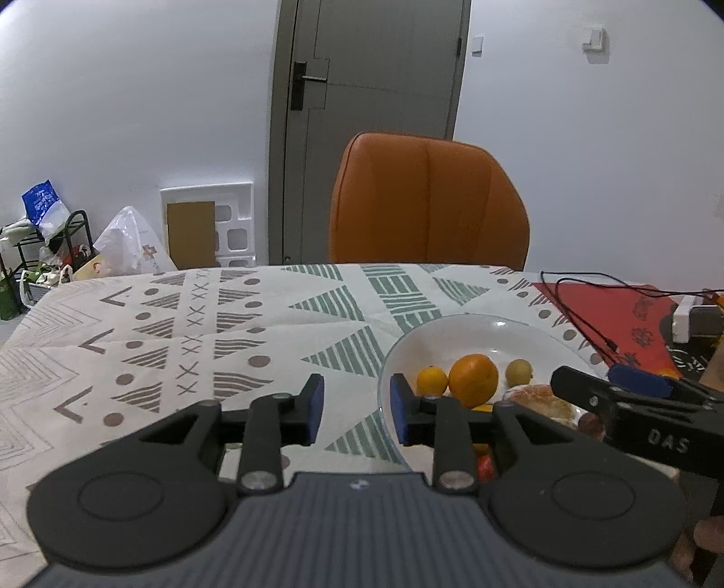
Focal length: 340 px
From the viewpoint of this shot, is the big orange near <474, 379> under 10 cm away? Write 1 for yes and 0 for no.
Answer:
0
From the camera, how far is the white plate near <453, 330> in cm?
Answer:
28.7
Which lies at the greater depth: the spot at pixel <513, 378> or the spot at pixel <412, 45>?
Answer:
spot at pixel <412, 45>
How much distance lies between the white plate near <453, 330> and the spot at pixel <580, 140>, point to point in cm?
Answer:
92.6
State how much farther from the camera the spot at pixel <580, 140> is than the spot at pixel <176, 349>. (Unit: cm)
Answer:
50.4
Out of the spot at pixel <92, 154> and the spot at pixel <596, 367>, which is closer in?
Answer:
spot at pixel <596, 367>
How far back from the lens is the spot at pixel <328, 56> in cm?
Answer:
118.4
